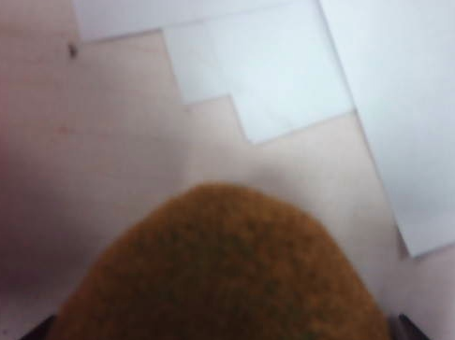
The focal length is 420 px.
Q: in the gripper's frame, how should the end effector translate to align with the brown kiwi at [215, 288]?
Left 0.3 centimetres, up 0.7 centimetres.
